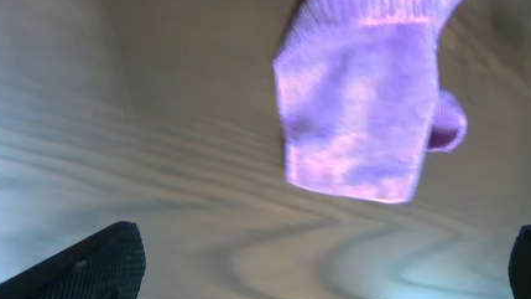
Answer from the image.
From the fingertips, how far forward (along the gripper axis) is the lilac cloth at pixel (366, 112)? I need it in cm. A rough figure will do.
20
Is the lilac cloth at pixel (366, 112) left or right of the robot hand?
right
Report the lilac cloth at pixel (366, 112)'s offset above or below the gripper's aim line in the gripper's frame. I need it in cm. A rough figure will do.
down 7
